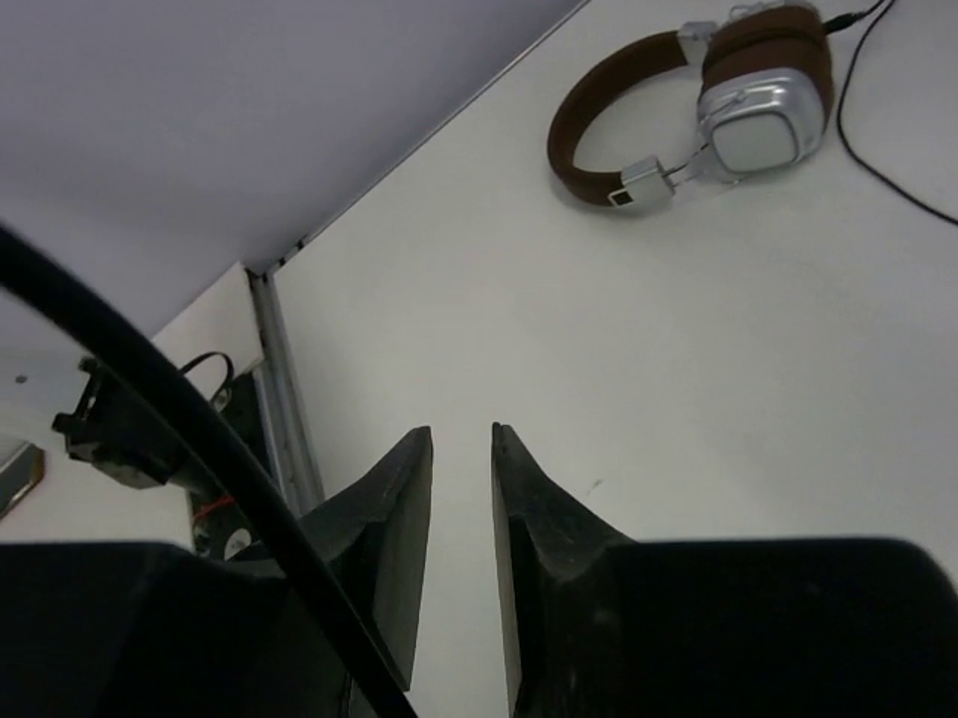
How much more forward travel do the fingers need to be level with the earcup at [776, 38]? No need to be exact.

Close to 28 cm.

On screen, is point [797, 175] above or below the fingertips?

In the frame, point [797, 175] is above the fingertips.

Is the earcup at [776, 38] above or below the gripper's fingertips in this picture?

The earcup at [776, 38] appears above the gripper's fingertips in the picture.

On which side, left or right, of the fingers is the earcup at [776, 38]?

Right for the earcup at [776, 38].

